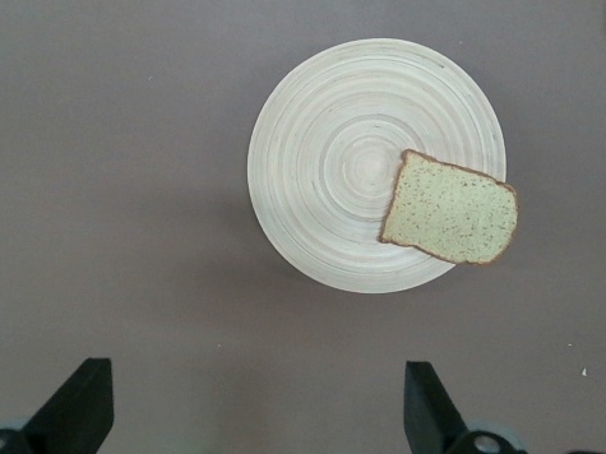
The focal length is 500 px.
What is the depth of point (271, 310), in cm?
64.7
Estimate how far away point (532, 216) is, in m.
0.608
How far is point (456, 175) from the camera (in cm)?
55.9
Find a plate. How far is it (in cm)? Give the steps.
Position in the image: (327, 165)
Opposite edges: (305, 275), (437, 52)
Size in the image = sqrt((437 - 305)^2 + (275 - 52)^2) = 259 px
Physical size: about 30.0 cm
Distance = focal length * physical size / size in the image = 500 * 30.0 / 259 = 57.9 cm
